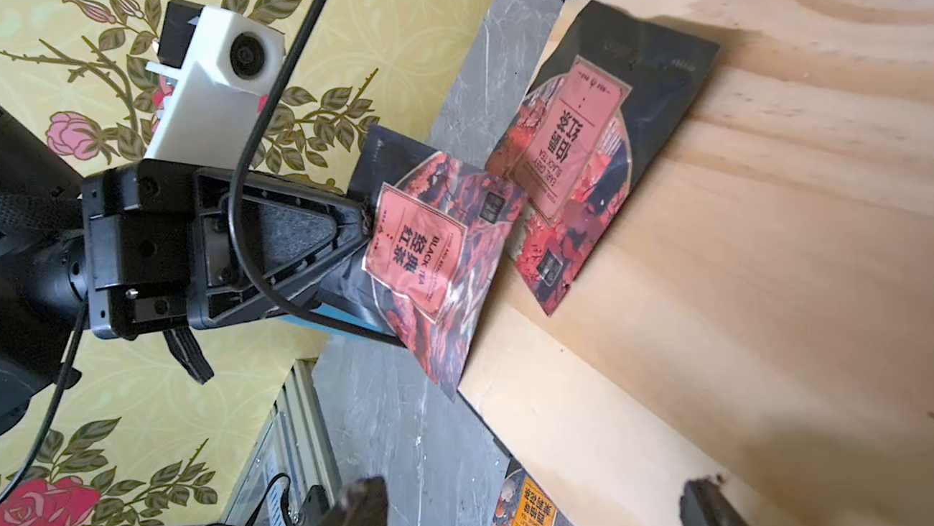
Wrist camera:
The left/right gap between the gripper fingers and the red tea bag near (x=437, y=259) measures 3.2 cm left.
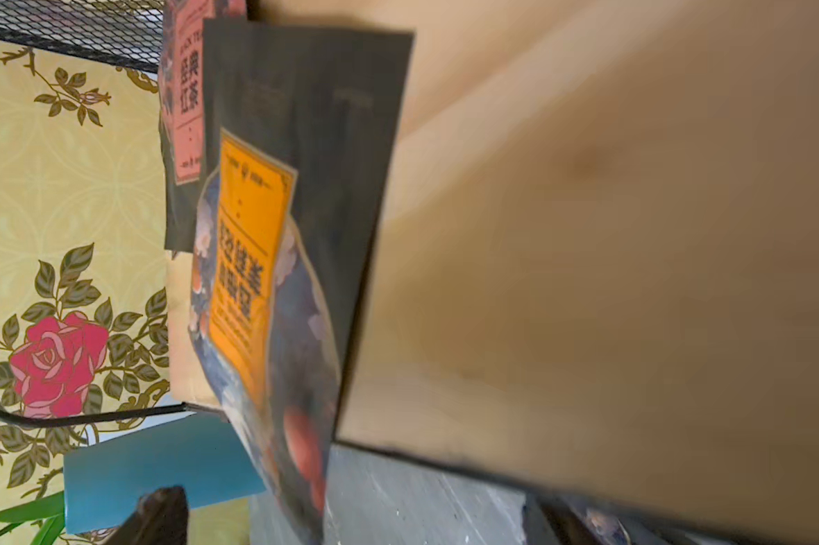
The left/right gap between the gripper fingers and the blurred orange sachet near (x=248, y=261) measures 2.0 cm left.
